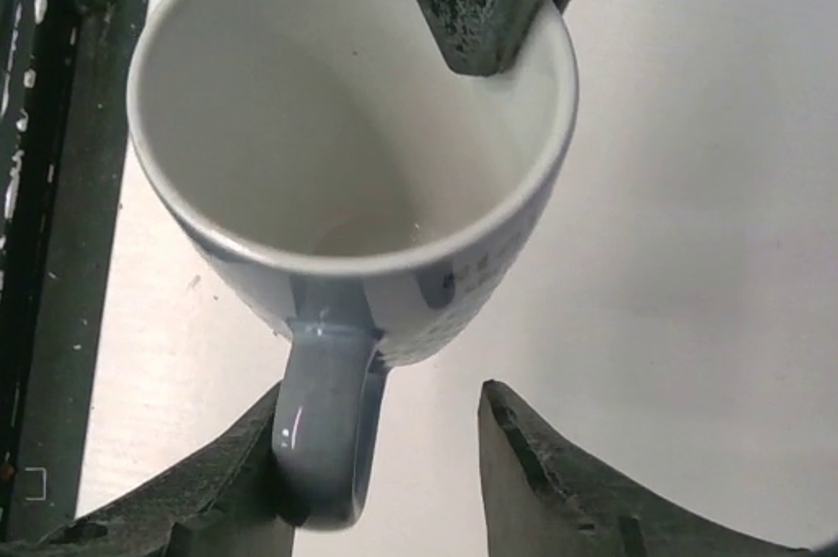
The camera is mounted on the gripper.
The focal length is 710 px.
fingers to the mug forward along the approach axis (centimeters) ... 4.2
lateral move to align with the mug (centimeters; count right as positive) ... -0.9
